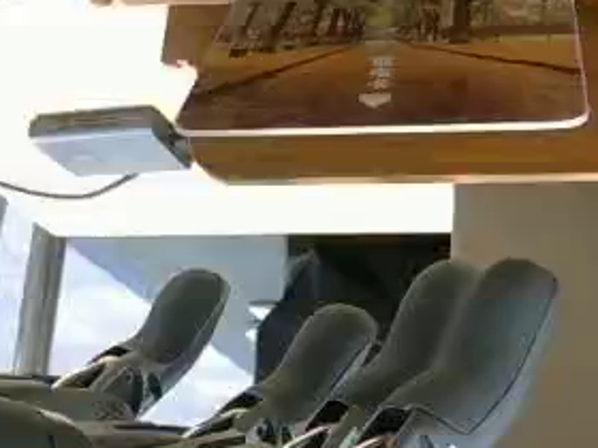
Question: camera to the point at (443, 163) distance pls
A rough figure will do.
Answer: Around 6 inches

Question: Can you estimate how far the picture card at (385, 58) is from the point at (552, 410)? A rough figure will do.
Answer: Around 7 inches

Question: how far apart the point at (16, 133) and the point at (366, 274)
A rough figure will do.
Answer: Around 14 inches

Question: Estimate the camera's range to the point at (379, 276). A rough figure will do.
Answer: Around 30 inches

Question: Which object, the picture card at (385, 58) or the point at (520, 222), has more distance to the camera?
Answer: The point at (520, 222)

